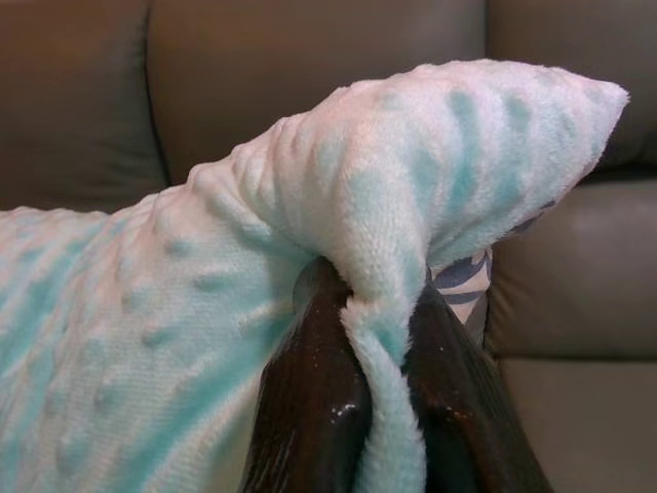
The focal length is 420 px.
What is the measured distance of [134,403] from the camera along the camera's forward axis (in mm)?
93

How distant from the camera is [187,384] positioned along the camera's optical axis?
94 millimetres

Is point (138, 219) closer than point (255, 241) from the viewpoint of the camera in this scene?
No

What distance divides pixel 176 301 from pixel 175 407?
2.6cm

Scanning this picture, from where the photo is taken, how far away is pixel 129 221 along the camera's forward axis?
5.80 inches

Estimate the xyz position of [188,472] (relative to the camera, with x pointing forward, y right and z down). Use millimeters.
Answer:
(85, -29, 47)

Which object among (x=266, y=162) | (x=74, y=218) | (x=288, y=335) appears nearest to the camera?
(x=288, y=335)

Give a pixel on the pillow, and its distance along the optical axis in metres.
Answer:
(381, 267), 0.067 metres

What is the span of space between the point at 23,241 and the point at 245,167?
105 mm

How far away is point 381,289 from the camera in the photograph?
0.215 ft

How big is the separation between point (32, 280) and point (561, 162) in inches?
6.67

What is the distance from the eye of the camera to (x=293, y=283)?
4.13 inches

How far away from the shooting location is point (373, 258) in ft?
0.22

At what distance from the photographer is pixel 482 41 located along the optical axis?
575 mm

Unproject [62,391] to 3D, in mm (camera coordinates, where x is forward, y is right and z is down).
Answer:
(103, -66, 37)

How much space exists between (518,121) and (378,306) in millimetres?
65

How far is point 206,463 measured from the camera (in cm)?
8.6

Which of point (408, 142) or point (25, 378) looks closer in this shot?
point (408, 142)
